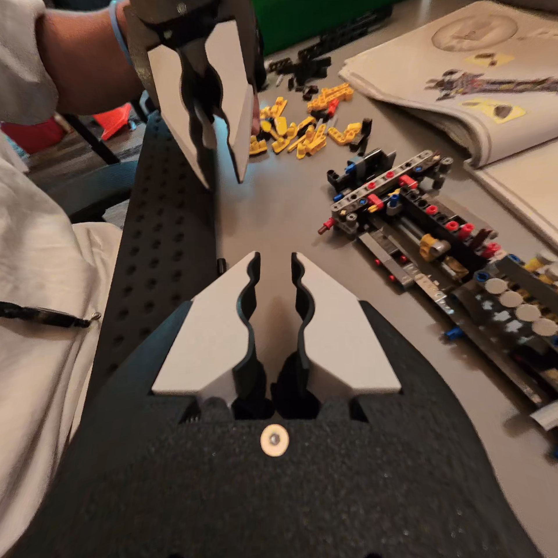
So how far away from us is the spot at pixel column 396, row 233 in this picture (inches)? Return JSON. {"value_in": 6.9}
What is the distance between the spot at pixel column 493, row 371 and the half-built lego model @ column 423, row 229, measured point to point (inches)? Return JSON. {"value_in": 3.7}
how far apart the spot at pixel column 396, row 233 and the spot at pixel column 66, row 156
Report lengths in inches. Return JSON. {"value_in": 114.6}
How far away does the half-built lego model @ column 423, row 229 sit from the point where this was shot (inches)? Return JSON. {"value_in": 6.4}
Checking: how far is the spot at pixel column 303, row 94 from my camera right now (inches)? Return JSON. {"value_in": 11.9}
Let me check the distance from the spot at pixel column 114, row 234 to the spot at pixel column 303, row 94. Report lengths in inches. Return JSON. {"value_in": 11.9}
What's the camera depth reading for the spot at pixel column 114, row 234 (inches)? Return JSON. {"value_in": 11.6}
